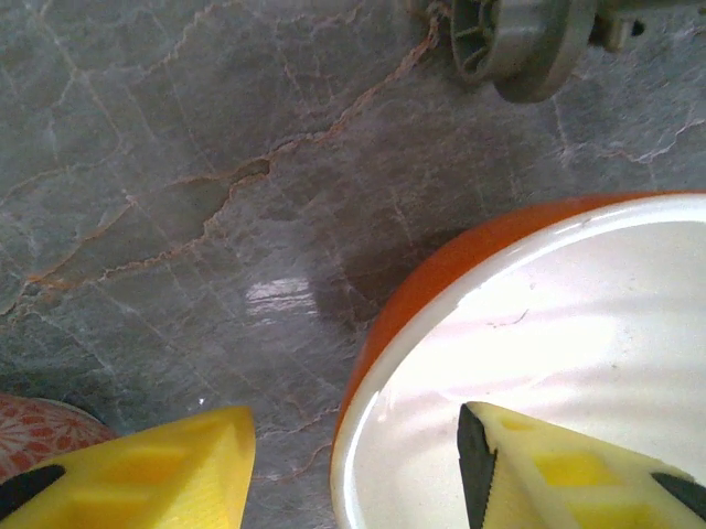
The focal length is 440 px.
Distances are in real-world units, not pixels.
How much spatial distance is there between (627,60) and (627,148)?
0.95 inches

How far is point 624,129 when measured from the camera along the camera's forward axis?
0.122 metres

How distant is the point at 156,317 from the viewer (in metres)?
0.128

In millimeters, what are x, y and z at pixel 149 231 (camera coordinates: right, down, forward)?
(-54, -9, 117)

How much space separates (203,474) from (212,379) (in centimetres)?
7.5

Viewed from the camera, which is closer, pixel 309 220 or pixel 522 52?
pixel 522 52

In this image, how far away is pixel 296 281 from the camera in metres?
0.129

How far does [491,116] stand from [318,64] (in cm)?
4.8

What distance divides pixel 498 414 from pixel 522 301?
5.8 centimetres

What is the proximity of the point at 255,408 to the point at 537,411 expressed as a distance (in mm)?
96

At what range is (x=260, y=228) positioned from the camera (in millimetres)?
120

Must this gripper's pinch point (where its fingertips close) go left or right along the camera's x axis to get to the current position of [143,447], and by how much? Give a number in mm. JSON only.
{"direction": "left", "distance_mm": 35}

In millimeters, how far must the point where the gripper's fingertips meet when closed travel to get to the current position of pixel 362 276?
49

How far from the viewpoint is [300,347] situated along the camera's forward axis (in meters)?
0.139

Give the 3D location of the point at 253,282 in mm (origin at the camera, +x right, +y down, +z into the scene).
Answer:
(-28, 5, 127)

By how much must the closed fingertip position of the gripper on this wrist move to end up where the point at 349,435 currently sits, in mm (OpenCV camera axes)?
(-1, -2, -10)

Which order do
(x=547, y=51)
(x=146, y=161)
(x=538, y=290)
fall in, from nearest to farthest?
(x=547, y=51) < (x=146, y=161) < (x=538, y=290)

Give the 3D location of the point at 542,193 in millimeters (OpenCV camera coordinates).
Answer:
(57, -21, 127)

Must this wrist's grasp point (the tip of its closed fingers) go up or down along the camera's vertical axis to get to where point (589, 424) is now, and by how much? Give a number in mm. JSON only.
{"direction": "down", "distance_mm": 18}

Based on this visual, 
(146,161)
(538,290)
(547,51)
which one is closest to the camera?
(547,51)

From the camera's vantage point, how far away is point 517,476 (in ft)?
0.203

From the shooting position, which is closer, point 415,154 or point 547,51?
point 547,51

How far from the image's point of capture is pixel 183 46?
0.100m

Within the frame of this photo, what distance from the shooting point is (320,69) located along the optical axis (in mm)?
105

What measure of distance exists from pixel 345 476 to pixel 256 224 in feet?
0.222

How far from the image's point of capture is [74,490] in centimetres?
6.1

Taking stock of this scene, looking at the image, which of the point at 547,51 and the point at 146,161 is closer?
the point at 547,51
